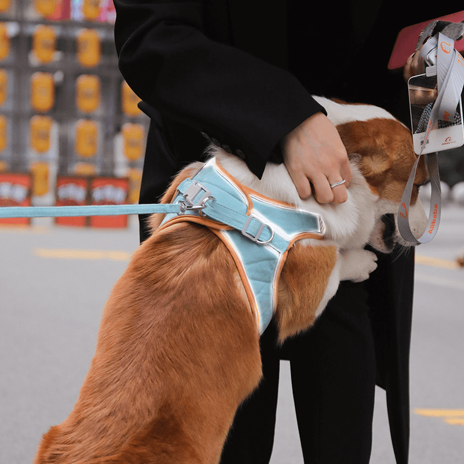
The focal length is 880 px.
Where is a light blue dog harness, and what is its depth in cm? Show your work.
Pixel: (245, 229)
Endpoints: (196, 174), (280, 269)
Size in pixels = √((280 − 196)² + (269 − 174)²) = 127 px
Real size ≈ 16.5 cm
Distance from the camera = focal length × real size / size in pixels = 880 × 16.5 / 127 = 114.3 cm
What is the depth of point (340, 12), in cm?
124.0
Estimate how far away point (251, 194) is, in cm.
115.5
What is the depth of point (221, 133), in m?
1.136
